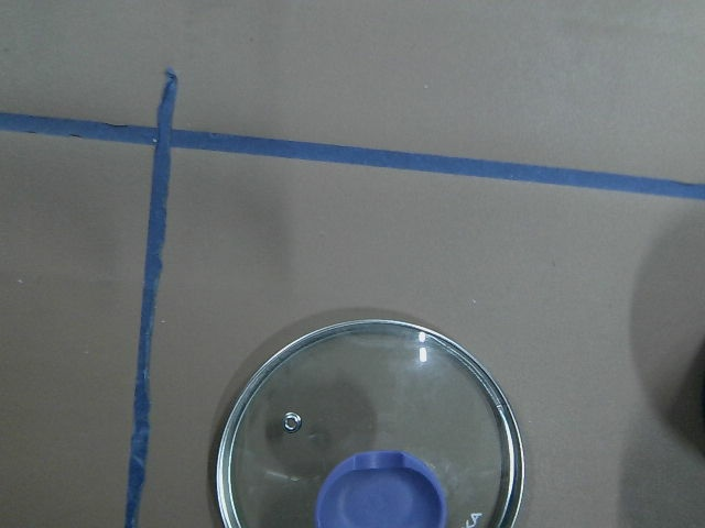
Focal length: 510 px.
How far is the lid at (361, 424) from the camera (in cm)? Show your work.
Real span ≈ 16.6 cm
Opposite edges: (227, 424), (514, 424)
Span in the image = 514 − 227 = 287 px
Depth = focal length × real span ÷ span in the image = 510 × 16.6 ÷ 287 = 29.5 cm
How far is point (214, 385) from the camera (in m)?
0.29
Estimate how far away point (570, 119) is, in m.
0.30
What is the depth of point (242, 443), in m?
0.29
